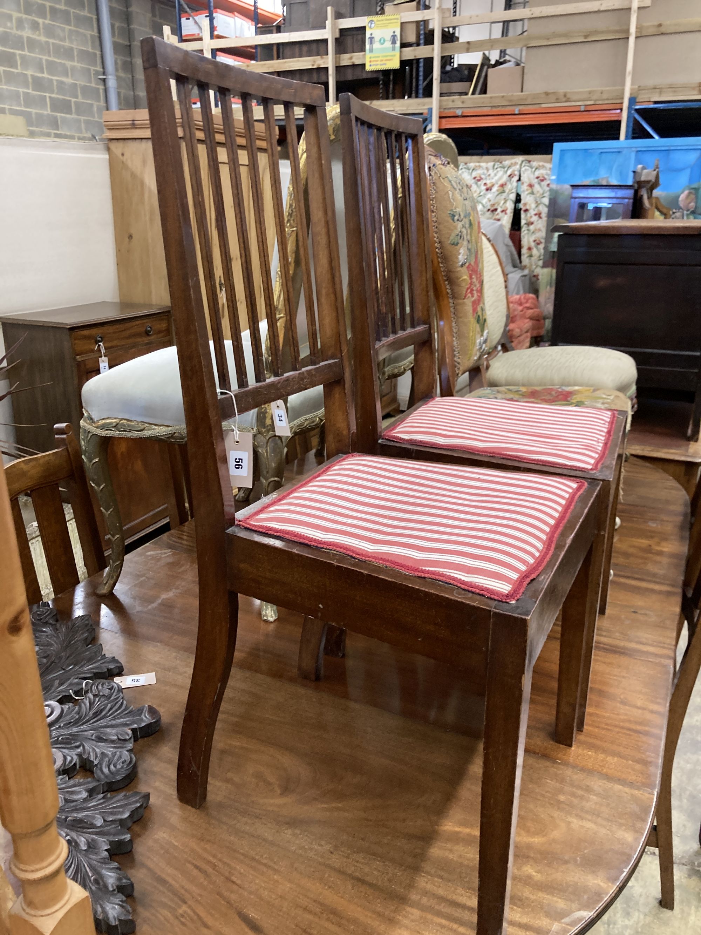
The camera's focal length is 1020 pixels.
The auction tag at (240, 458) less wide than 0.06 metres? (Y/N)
Y.

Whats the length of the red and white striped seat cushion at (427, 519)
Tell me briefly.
I'd put the red and white striped seat cushion at (427, 519) at 0.327 metres.

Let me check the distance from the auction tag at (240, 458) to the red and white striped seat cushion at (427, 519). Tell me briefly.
I'd say 0.234 metres.

